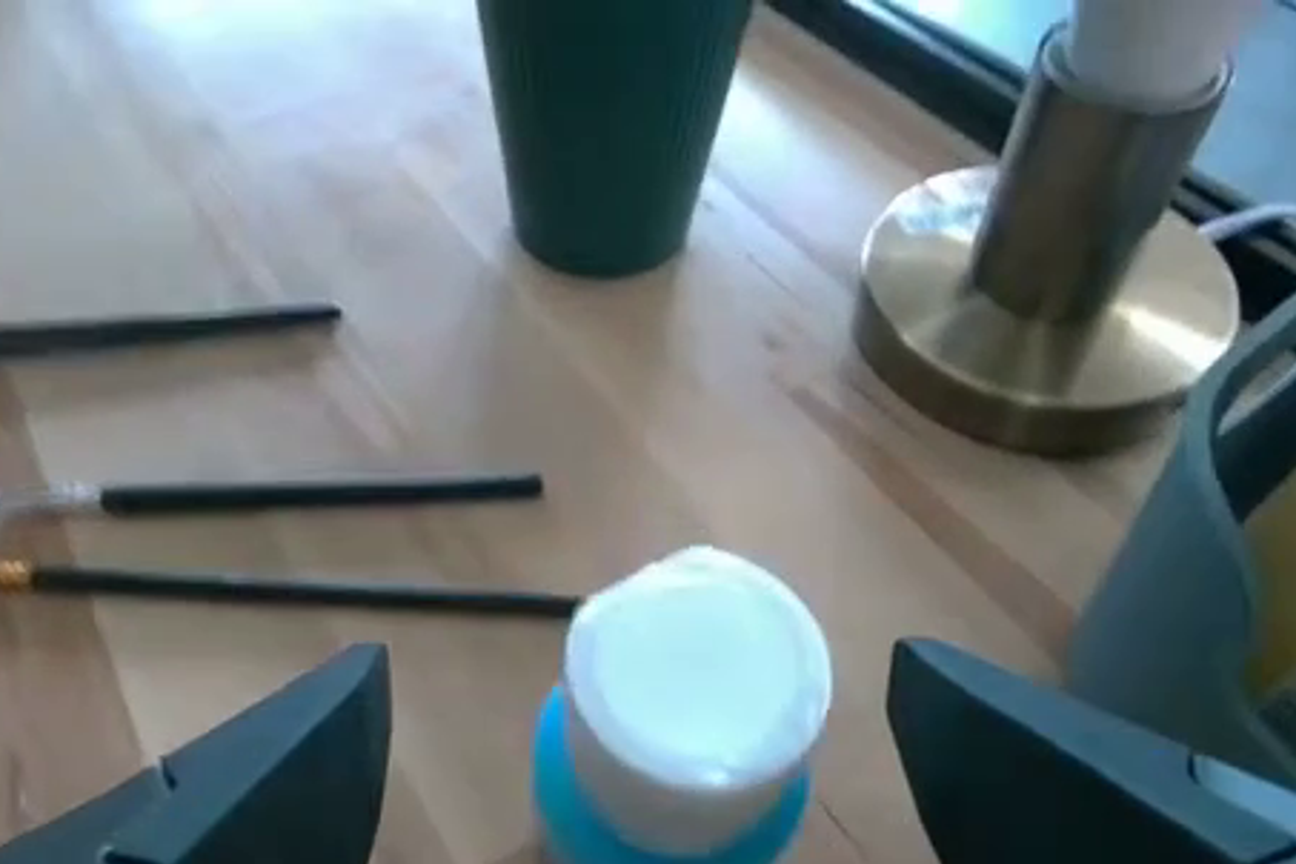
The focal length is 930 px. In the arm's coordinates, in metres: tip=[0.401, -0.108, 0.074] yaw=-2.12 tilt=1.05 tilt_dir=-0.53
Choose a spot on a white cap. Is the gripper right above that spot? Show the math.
White cap: pixel (696, 645)
Going straight down, the gripper lands at: (660, 671)
Offset right in the image ~ 0.002 m
Offset up in the image ~ -0.007 m, ignoring height (the point only appears above the landing spot because of the viewpoint)
Image right, in the arm's axes = (cos(yaw), sin(yaw)) = (cos(-2.12), sin(-2.12)) = (-0.522, -0.853)
Image up, in the arm's axes = (-sin(yaw), cos(yaw)) = (0.853, -0.522)
Move = offset right * image right + offset up * image up = 0.002 * (-0.522, -0.853) + (-0.007) * (0.853, -0.522) = (-0.007, 0.002) m
Target = tip + move = (0.401, -0.108) + (-0.007, 0.002) = (0.394, -0.106) m
Distance to move = sqrt((-0.007)**2 + 0.002**2) = 0.007 m
Lined up (within 0.02 m)? 0.007 < 0.02, so yes
